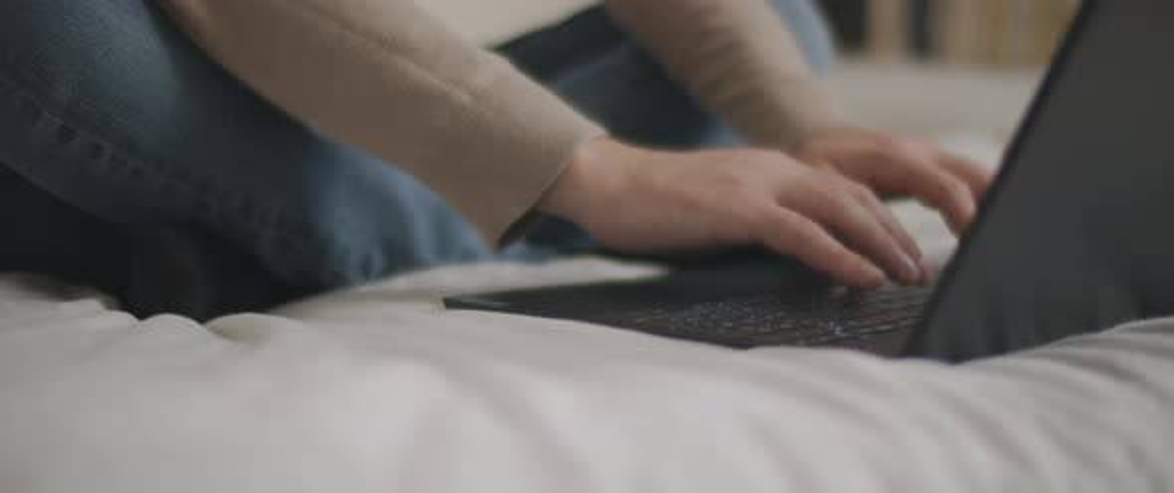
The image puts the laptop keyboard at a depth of 79.6 cm.
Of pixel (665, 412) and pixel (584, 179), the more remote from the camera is pixel (584, 179).
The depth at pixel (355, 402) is 65.2 cm.
